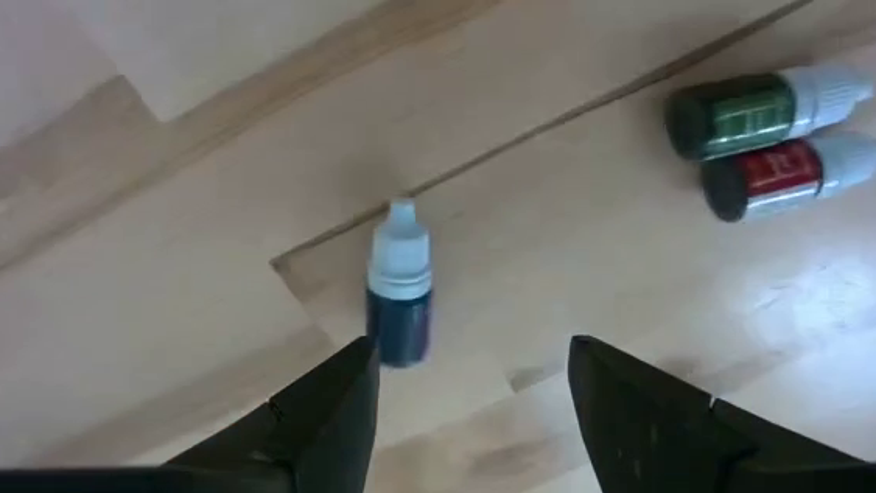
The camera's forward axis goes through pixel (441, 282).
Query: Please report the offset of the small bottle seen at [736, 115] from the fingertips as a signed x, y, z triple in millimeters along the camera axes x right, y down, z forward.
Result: (66, -60, 19)
